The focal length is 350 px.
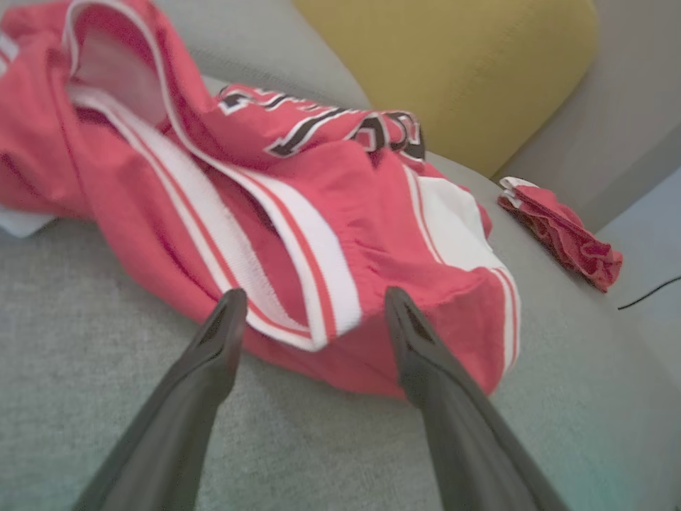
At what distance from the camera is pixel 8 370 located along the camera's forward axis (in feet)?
0.279

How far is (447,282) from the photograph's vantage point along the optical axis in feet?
0.418

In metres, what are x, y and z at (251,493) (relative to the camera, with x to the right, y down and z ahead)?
(-0.028, 0.076, 0.104)

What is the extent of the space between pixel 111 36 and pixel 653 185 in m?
1.090

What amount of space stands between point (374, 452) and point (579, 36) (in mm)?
840

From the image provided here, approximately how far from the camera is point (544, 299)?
36.1 cm

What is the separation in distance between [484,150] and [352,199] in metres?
0.738

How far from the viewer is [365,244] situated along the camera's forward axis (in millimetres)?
133

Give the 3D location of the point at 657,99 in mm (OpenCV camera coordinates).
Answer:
(588, -291, 666)

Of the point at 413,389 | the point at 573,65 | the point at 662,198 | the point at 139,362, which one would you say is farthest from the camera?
the point at 662,198

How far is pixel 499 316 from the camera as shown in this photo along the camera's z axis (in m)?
0.139

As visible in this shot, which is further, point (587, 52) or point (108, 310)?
point (587, 52)

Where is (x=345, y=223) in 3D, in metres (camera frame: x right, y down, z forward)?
(0.002, -0.012, 0.137)

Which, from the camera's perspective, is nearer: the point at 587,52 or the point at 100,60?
the point at 100,60

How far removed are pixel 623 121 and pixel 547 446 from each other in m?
0.750

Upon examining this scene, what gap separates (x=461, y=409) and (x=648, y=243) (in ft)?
3.506

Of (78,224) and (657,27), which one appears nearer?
(78,224)

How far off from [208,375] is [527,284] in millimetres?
359

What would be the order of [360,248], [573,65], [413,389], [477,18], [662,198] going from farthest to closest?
1. [662,198]
2. [573,65]
3. [477,18]
4. [360,248]
5. [413,389]

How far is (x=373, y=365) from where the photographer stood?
12.6cm

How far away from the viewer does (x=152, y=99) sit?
0.495 ft

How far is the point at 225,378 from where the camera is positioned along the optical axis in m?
0.079

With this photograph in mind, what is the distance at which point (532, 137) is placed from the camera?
826 mm
